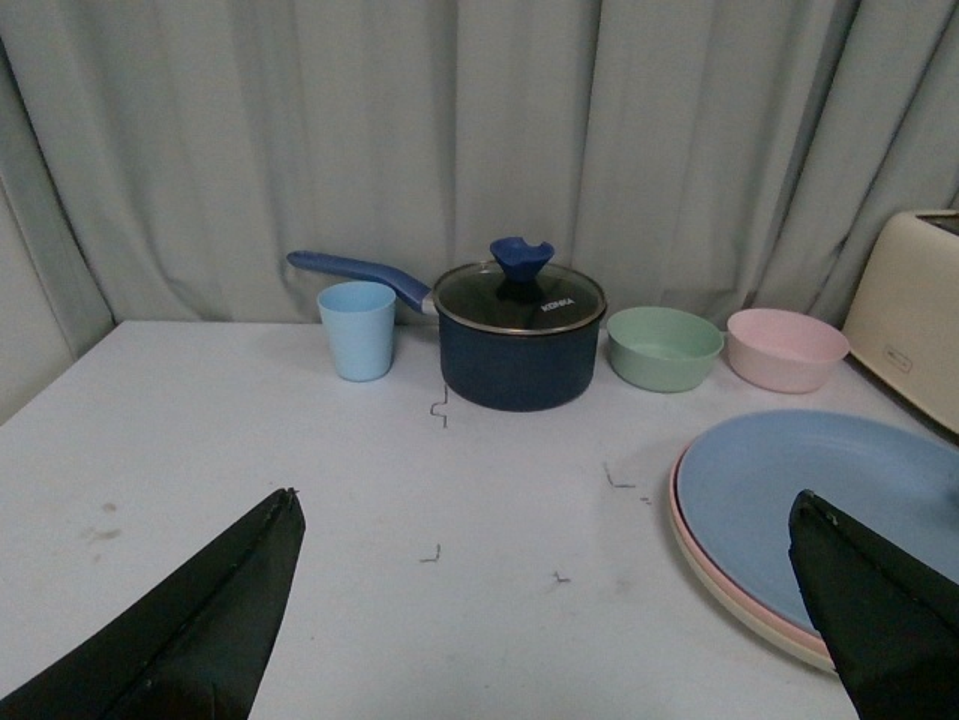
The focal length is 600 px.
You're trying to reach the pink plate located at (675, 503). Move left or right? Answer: right
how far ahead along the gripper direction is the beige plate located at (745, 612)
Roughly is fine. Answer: about 15 cm
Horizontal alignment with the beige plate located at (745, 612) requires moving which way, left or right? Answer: right
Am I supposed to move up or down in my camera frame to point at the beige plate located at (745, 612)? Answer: down
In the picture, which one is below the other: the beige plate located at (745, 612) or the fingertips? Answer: the beige plate located at (745, 612)
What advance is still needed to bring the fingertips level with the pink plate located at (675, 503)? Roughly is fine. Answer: about 24 cm
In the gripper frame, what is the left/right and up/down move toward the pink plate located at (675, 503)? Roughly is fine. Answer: right: 13 cm; down: 22 cm
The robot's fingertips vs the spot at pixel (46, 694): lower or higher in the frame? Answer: higher
